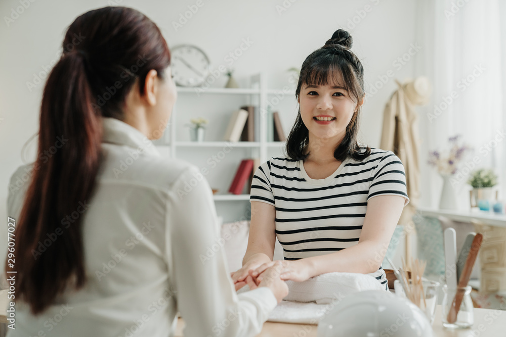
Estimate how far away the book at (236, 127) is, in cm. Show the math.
Endpoints: (242, 109), (229, 141)
True size ≈ 28.9 cm
Size in pixels = sqrt((242 - 229)^2 + (141 - 109)^2) = 35 px
Focal length ≈ 430 px
Distance = focal length * true size / size in pixels = 430 * 28.9 / 35 = 355.1 cm
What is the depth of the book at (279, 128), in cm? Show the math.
Endpoints: (277, 111), (278, 141)
True size ≈ 25.3 cm
Size in pixels = sqrt((278 - 277)^2 + (141 - 111)^2) = 30 px
Distance = focal length * true size / size in pixels = 430 * 25.3 / 30 = 362.6 cm
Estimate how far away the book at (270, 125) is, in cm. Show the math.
Endpoints: (270, 106), (270, 141)
True size ≈ 29.3 cm
Size in pixels = 141 - 106 = 35 px
Distance = focal length * true size / size in pixels = 430 * 29.3 / 35 = 360.0 cm
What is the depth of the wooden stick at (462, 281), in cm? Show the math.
Endpoints: (476, 233), (447, 321)
True size ≈ 18.6 cm
Size in pixels = sqrt((476 - 447)^2 + (321 - 233)^2) = 93 px
Distance = focal length * true size / size in pixels = 430 * 18.6 / 93 = 86.0 cm
